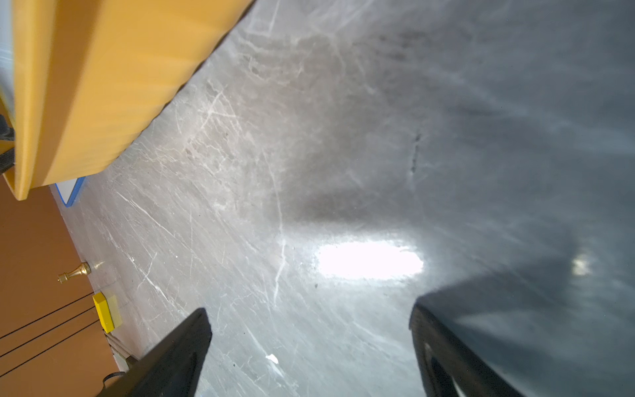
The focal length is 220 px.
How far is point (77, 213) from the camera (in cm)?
42.9
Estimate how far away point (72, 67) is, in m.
0.083
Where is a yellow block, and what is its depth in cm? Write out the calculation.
Position in the image: (98, 298)
Endpoints: (97, 293), (110, 331)
Apparent size = sqrt((110 - 97)**2 + (331 - 293)**2) = 40 px
Real size ~ 9.1 cm
Depth = focal length * real size / apparent size = 220 * 9.1 / 40 = 50.0 cm
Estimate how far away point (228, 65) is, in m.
0.119
